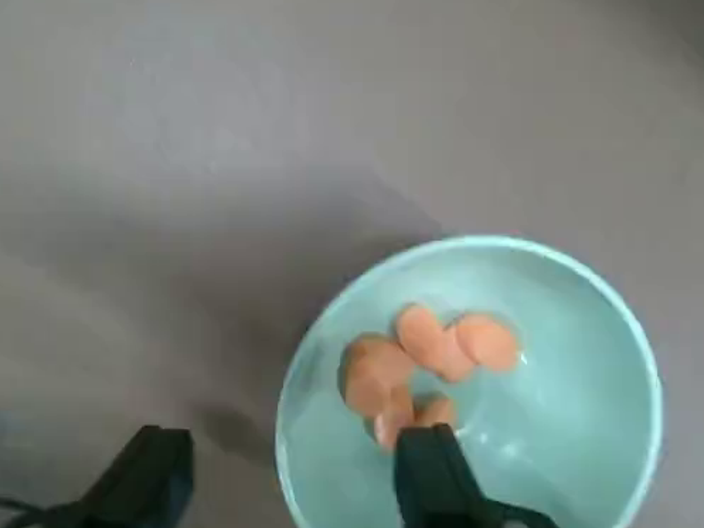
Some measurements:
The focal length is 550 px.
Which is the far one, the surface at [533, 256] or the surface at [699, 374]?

the surface at [699, 374]

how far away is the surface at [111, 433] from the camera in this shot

20 cm

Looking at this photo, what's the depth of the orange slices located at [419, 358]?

21 cm

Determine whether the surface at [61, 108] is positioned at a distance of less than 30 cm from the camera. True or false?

true

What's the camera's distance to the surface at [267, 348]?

21 cm

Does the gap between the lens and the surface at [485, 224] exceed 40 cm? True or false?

false

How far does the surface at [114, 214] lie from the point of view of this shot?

20 cm

